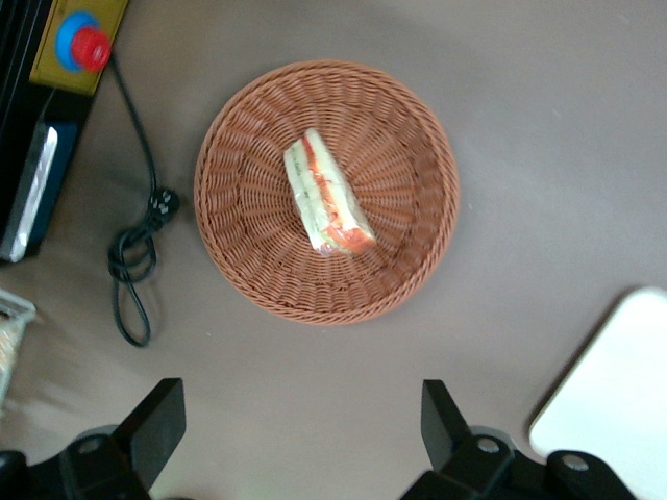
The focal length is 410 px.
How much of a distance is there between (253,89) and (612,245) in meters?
0.464

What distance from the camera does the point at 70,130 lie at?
1.491ft

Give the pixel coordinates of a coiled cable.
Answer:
(133, 255)

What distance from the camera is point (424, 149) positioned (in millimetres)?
444

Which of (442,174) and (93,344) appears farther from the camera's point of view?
(93,344)

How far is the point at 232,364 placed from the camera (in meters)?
0.568

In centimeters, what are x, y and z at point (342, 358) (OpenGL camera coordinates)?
(0.8, -14.2, -55.6)

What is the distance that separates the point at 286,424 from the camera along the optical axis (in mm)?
587

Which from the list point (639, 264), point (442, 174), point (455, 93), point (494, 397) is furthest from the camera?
point (494, 397)

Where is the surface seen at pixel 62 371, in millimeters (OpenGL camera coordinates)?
(-401, -170, -586)

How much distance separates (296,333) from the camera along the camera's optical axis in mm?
551

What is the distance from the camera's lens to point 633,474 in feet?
1.863

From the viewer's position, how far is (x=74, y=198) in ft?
1.715

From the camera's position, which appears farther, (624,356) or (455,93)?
(624,356)

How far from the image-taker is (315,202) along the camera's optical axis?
1.312ft

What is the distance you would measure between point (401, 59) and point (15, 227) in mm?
461

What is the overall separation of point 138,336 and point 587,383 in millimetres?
618

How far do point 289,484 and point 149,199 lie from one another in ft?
1.517
